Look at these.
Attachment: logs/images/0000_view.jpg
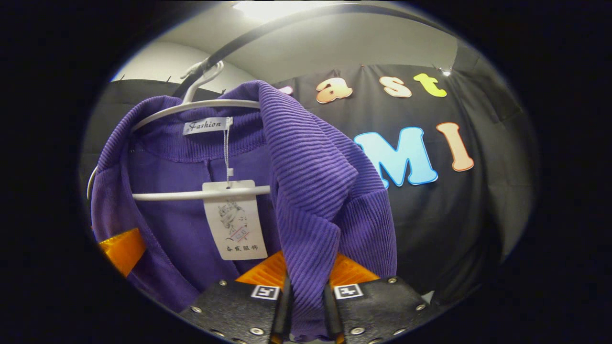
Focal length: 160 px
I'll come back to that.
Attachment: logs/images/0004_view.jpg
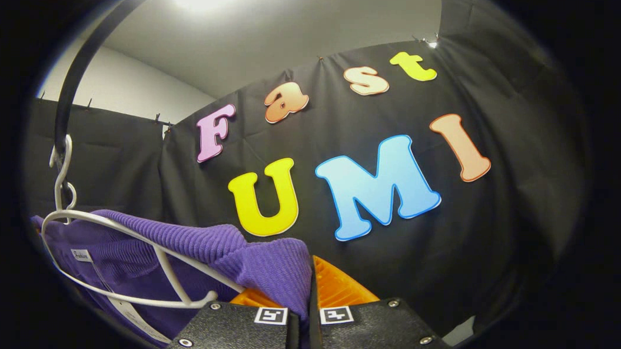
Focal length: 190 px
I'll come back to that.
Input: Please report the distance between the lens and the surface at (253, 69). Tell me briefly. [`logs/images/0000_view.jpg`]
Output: That's 68.7 inches.
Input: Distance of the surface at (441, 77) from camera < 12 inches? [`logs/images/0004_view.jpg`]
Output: nope
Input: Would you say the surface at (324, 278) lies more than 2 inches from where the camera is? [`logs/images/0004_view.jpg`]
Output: yep
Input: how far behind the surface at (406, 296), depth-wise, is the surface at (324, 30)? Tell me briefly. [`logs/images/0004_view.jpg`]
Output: Something like 46.5 inches.
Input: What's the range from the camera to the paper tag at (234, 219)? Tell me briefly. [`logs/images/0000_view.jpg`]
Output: That's 4.7 inches.
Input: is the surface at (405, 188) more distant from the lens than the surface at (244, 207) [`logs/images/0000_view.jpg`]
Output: yep
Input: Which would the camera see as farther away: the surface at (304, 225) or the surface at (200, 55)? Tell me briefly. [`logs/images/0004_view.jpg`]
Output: The surface at (200, 55), by depth.
